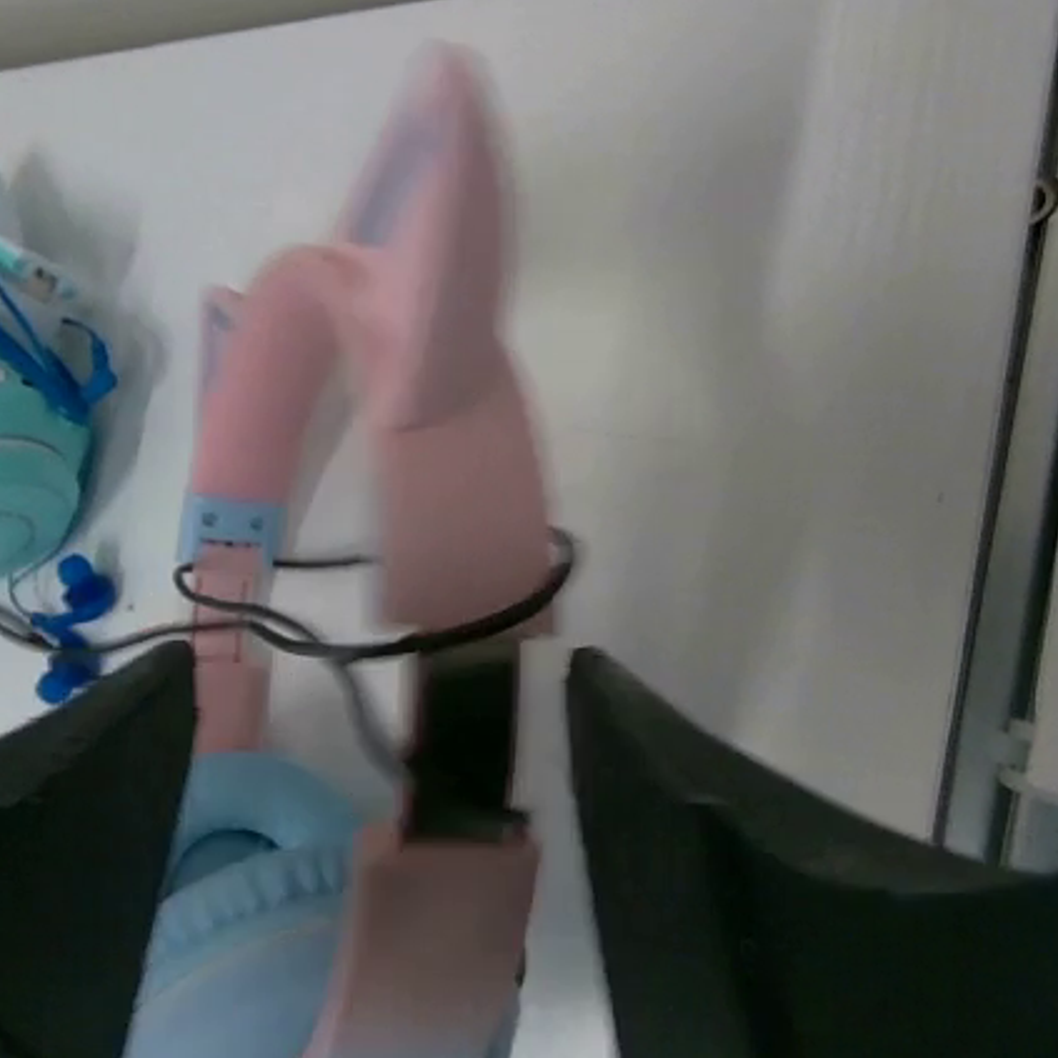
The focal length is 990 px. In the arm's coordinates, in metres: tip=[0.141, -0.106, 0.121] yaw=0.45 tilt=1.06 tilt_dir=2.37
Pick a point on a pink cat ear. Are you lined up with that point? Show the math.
Pink cat ear: pixel (423, 221)
Going straight down, the gripper lands at: (628, 659)
Gap right in the image ≈ 0.022 m (as if seen from straight overhead; perspective puts the point's pixel left of the landing spot)
Gap up in the image ≈ 0.057 m
Image right, in the arm's axes = (cos(yaw), sin(yaw)) = (cos(0.45), sin(0.45)) = (0.900, 0.435)
Image up, in the arm's axes = (-sin(yaw), cos(yaw)) = (-0.435, 0.900)
Move = gap right * image right + gap up * image up = 0.022 * (0.900, 0.435) + 0.057 * (-0.435, 0.900) = (-0.005, 0.061) m
Target = tip + move = (0.141, -0.106) + (-0.005, 0.061) = (0.136, -0.045) m
Distance to move = sqrt((-0.005)^2 + 0.061^2) = 0.061 m
Lined up (within 0.02 m)? 0.061 >= 0.02, so no
